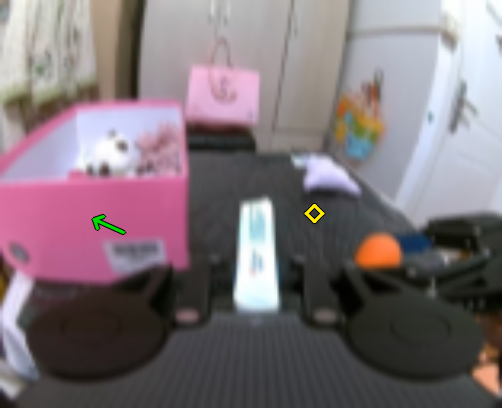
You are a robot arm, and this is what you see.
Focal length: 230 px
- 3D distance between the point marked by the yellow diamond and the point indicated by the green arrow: 27.7 cm.
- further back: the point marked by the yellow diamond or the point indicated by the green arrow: The point marked by the yellow diamond.
